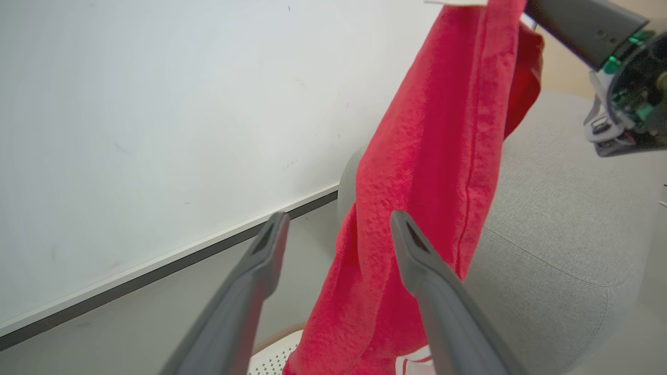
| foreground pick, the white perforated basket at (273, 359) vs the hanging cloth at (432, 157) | The hanging cloth. |
